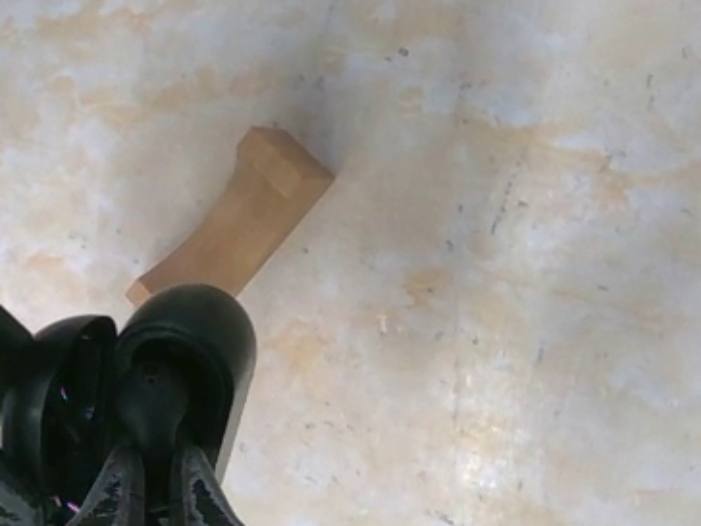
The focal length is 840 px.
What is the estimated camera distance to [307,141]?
283 millimetres

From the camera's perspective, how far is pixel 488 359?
26.9cm

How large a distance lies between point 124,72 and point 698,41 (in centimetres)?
18.3

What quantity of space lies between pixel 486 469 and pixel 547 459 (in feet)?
0.062

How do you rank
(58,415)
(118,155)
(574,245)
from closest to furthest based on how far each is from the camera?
(58,415)
(574,245)
(118,155)

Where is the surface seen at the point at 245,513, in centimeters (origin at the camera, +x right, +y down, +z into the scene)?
(-3.9, 9.3, 30.4)

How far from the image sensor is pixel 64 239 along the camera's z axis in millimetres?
321

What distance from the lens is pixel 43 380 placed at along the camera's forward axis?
0.136 meters

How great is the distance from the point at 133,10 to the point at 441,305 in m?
0.152

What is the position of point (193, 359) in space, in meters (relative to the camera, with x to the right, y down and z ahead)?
(-0.027, 0.017, 0.142)

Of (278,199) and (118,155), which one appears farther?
(118,155)

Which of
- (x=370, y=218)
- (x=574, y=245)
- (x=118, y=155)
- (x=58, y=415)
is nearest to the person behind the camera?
(x=58, y=415)

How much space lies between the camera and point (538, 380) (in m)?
0.265

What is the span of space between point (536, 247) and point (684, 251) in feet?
0.125

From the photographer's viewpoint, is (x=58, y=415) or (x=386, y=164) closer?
(x=58, y=415)

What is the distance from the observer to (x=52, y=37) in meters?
0.315

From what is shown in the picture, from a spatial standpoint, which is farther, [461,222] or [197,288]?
[461,222]

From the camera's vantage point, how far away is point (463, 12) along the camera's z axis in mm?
264

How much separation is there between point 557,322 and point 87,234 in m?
0.175

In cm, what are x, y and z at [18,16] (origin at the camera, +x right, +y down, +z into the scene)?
(-13.1, -9.8, 31.9)

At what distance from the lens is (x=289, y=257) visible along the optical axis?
28.9cm

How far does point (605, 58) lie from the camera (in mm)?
252

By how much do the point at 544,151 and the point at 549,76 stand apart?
2.1cm
